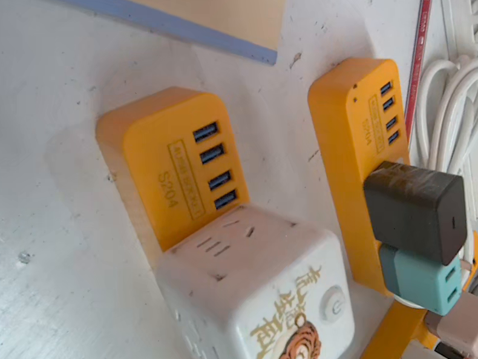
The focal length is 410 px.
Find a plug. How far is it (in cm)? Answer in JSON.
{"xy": [415, 199], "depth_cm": 23.1}
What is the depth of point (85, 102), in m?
0.17
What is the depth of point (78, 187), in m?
0.18
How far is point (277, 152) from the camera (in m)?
0.24
